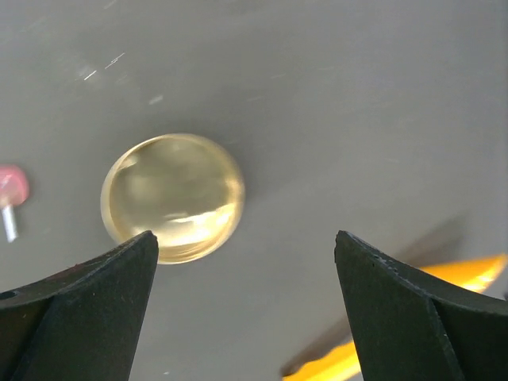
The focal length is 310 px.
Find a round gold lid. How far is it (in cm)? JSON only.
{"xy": [175, 186], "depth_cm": 20.5}
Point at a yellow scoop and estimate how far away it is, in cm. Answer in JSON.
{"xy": [473, 275], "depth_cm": 30.3}
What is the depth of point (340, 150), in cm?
24.2
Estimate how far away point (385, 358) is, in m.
0.093
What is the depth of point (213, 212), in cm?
21.8
